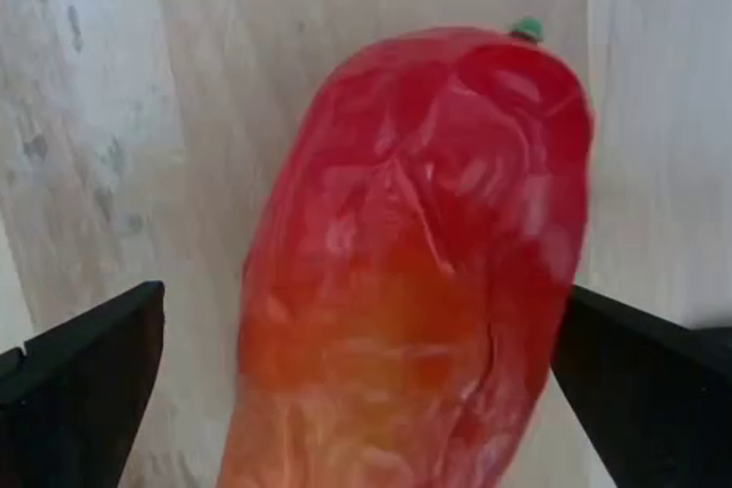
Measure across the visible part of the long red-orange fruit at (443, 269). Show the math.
True size ~ 5.6 cm
Opposite edges: (252, 246), (570, 285)
Apparent size = sqrt((570 - 252)**2 + (285 - 246)**2) = 320 px
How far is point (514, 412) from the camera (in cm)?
8.8
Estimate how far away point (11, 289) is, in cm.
12.9
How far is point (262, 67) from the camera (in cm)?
11.7
